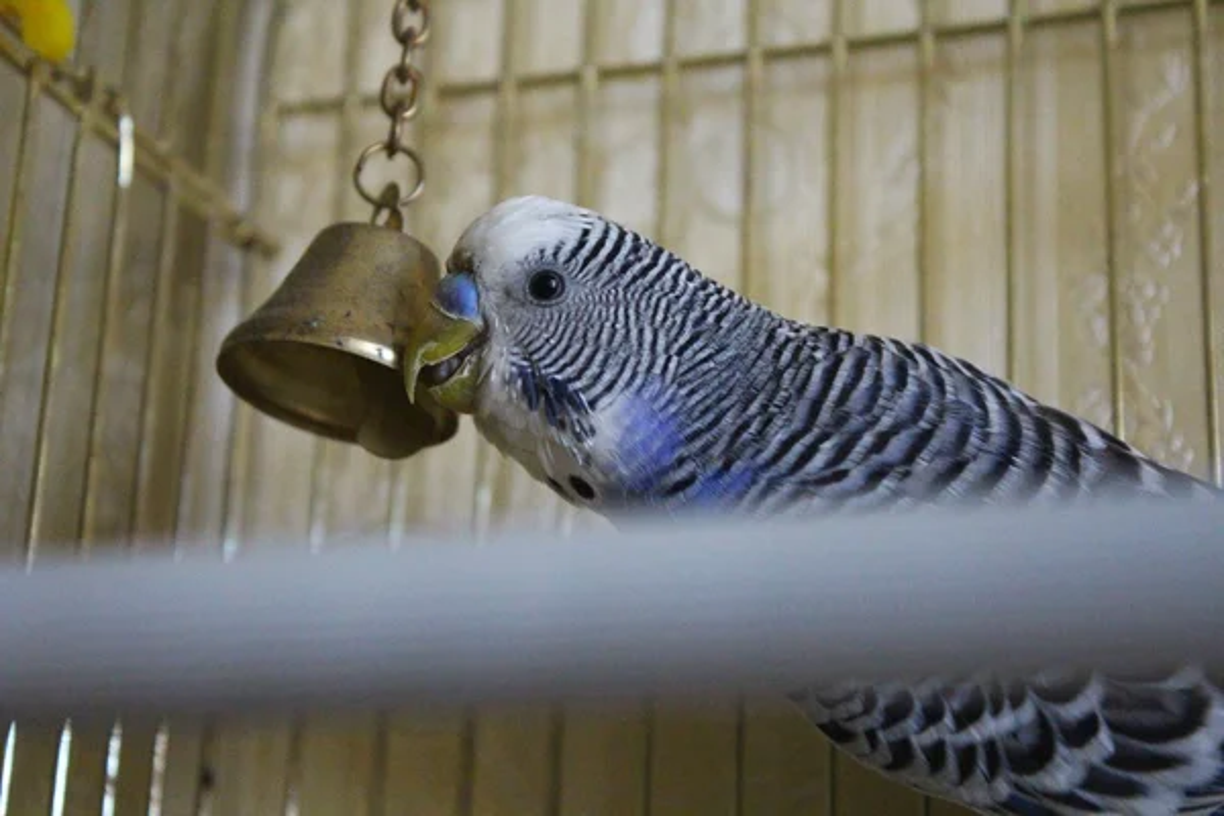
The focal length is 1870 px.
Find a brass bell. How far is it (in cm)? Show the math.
Pixel: (341, 343)
Endpoints: (329, 437), (358, 223)
Span in pixels = sqrt((358 - 329)^2 + (437 - 223)^2) = 216 px
Physical span: about 2.7 cm
Distance from the camera = focal length * physical span / span in pixels = 1870 * 2.7 / 216 = 23.4 cm
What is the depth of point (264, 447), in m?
0.300
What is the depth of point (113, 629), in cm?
12.3
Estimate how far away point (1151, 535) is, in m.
0.117
